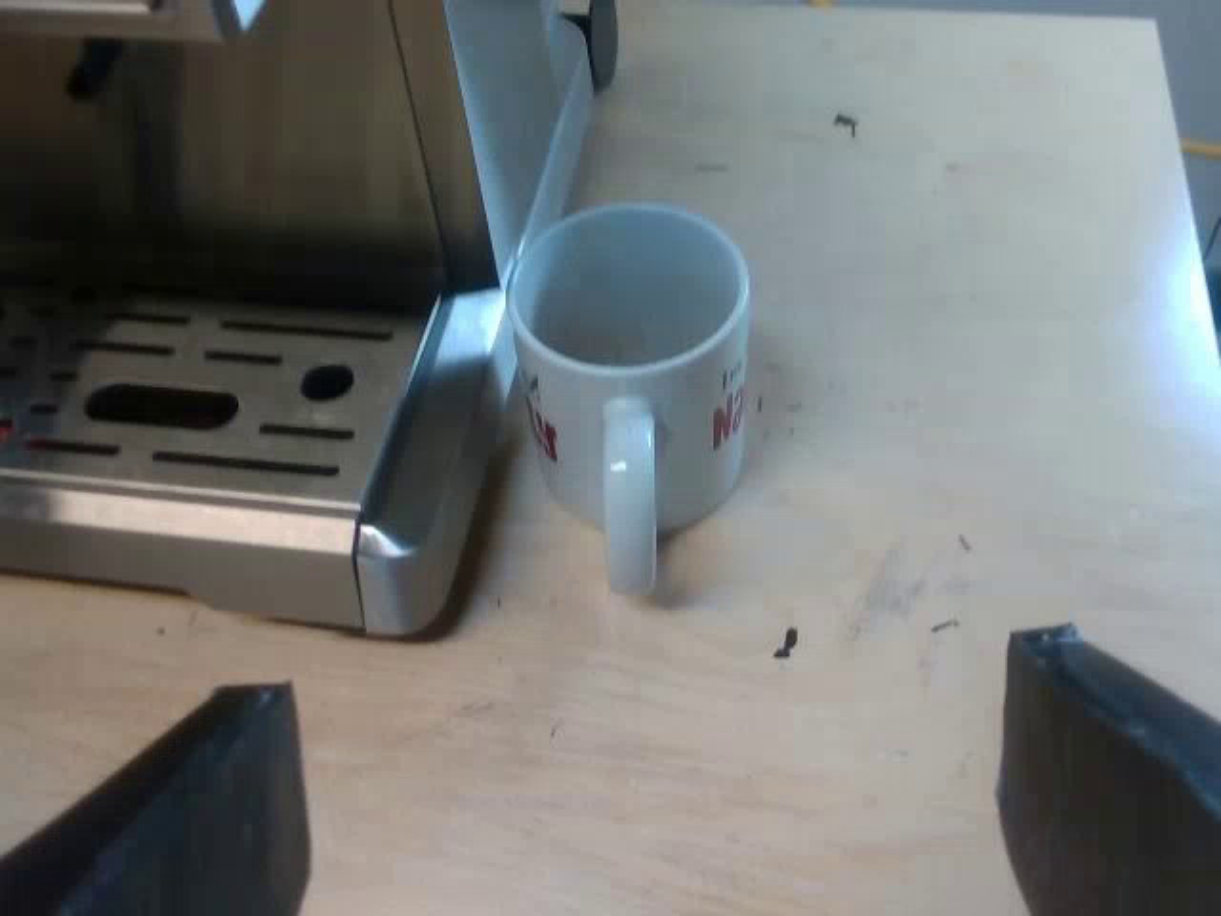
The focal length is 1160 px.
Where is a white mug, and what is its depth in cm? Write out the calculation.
Location: (630, 296)
Edge pixels: (628, 205), (628, 592)
Span in the image = 592 - 205 = 387 px
True span ≈ 13.7 cm
Distance from the camera = focal length × true span / span in the image = 1160 × 13.7 / 387 = 41.1 cm
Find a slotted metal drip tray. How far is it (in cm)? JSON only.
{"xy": [159, 395], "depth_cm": 42.4}
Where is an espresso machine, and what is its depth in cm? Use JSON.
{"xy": [273, 205], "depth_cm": 43.4}
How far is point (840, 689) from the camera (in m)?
0.399
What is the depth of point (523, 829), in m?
0.376
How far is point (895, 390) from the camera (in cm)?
47.8
